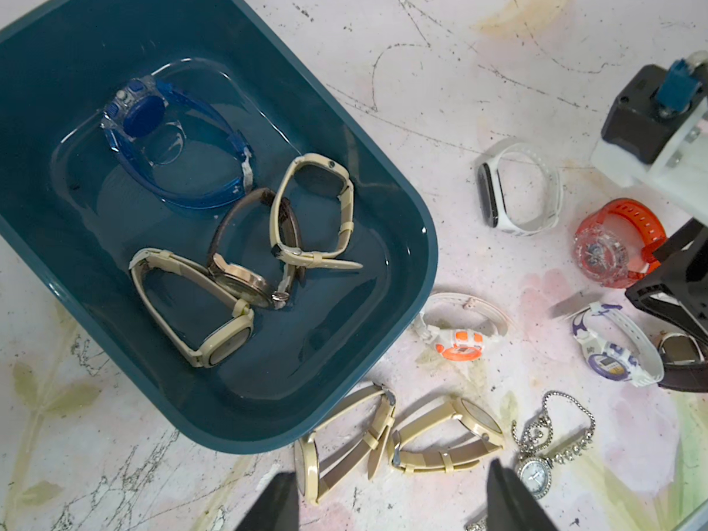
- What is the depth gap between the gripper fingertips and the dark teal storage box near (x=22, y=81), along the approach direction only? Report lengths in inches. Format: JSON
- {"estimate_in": 6.9}
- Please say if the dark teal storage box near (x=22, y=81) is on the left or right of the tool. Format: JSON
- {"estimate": "left"}
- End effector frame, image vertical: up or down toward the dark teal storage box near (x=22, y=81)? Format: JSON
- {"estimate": "up"}
